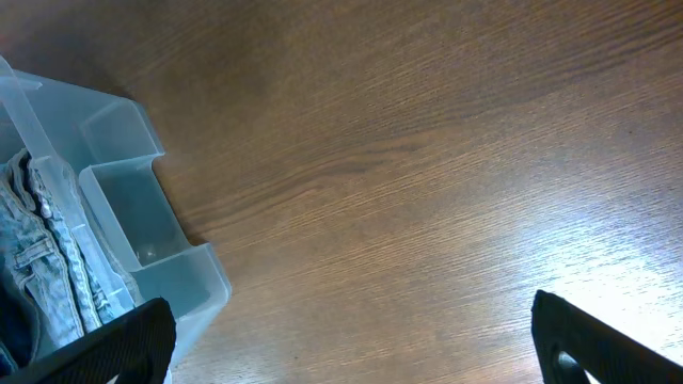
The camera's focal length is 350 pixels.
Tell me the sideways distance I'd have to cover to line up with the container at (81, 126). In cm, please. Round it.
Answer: 28 left
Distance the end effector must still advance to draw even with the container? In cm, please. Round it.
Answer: 29
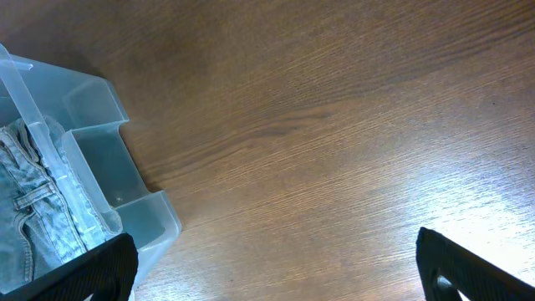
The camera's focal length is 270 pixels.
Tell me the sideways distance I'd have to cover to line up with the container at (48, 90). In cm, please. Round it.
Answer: 25 left
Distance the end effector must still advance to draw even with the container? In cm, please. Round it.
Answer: 24
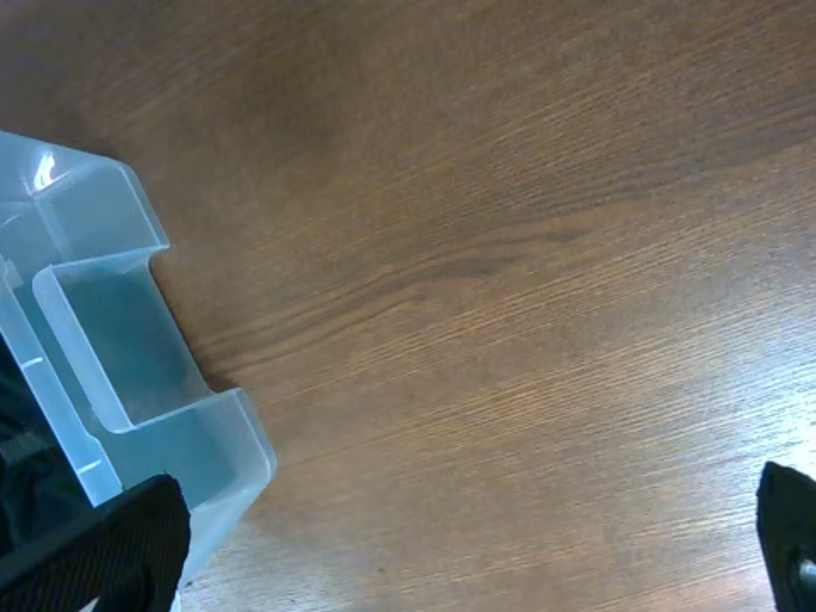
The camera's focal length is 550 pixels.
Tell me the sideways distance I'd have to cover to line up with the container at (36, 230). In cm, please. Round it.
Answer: 28 left
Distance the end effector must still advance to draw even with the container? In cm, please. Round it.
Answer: 29
